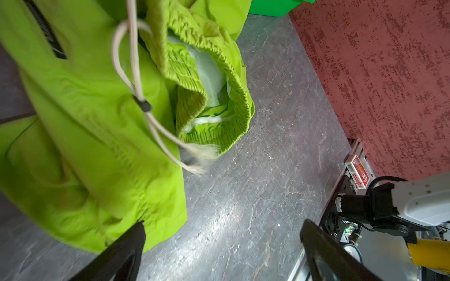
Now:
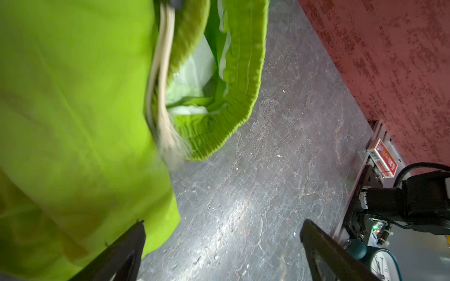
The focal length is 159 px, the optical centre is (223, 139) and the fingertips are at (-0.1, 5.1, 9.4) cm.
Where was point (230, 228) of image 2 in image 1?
[226, 212]
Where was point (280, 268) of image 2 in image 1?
[265, 252]
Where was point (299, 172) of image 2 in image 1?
[286, 173]
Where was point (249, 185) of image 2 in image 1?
[244, 179]
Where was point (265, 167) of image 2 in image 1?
[258, 165]
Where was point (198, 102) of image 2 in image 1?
[215, 111]
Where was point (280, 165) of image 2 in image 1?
[271, 165]
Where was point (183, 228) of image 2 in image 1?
[188, 206]
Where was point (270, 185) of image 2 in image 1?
[261, 180]
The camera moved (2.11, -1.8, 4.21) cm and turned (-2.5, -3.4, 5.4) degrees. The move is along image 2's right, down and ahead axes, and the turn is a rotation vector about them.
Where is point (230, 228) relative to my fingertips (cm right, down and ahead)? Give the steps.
Same point in image 1: (226, 212)
Lens distortion: small
With the camera's turn undone = (226, 212) rotated by (2.5, 3.4, -5.4) degrees = (242, 203)
Parallax in y = 203 - 228 = -25 px
Pixels from centre = 203 - 139 = 64 px
Depth = (focal length · move down - pixels from centre · move ahead) / parallax = (159 · (-1.8) - 64 · 4.21) / (-25) = (-286.2 - 269.44) / (-25) = -555.64 / (-25) = 22.2 cm
Right of the camera ≈ 1.1 cm
Down from the camera ≈ 11.6 cm
Offset = (right, down, depth) - fingertips = (1.1, 11.6, 22.2) - (-0.1, 5.1, 9.4) = (1.2, 6.5, 12.8) cm
Between the fingers? no
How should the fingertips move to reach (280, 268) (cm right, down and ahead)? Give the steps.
Same point in image 1: (265, 252)
Lens distortion: small
With the camera's turn undone = (265, 252) rotated by (2.5, 3.4, -5.4) degrees = (284, 239)
Parallax in y = 239 - 268 = -29 px
Pixels from centre = 239 - 139 = 100 px
Depth = (focal length · move down - pixels from centre · move ahead) / parallax = (159 · (-1.8) - 100 · 4.21) / (-29) = (-286.2 - 421) / (-29) = -707.2 / (-29) = 24.4 cm
Right of the camera ≈ 8.8 cm
Down from the camera ≈ 18.6 cm
Offset = (right, down, depth) - fingertips = (8.8, 18.6, 24.4) - (-0.1, 5.1, 9.4) = (8.9, 13.5, 15.0) cm
Between the fingers? no
